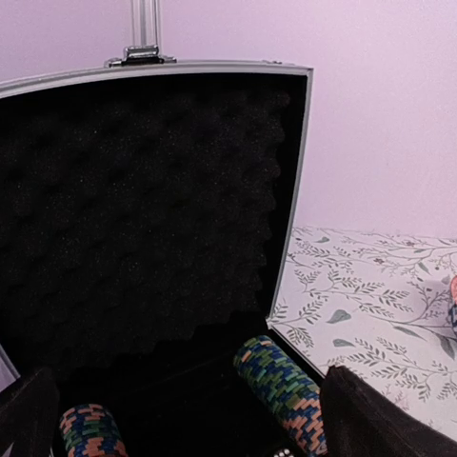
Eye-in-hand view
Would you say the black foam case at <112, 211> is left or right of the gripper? left
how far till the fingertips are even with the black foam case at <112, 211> 8 centimeters
